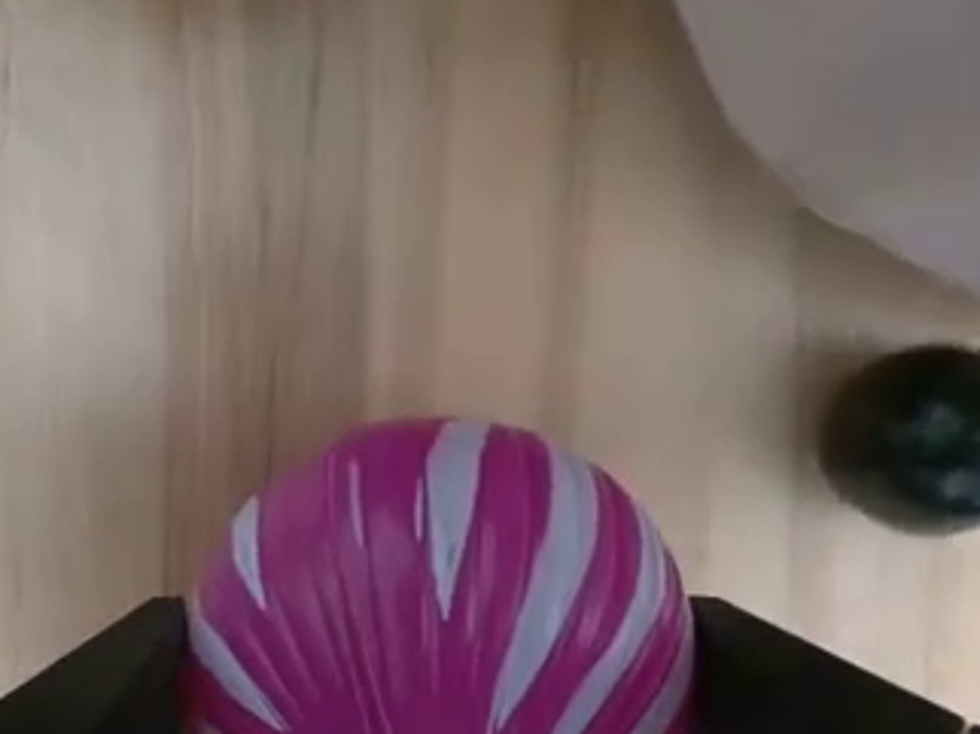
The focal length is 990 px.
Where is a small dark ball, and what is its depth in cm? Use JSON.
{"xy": [938, 430], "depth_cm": 11.7}
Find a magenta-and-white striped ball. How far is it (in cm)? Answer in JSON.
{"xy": [439, 604], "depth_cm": 8.6}
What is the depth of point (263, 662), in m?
0.090
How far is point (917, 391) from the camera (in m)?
0.118
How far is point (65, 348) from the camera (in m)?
0.124
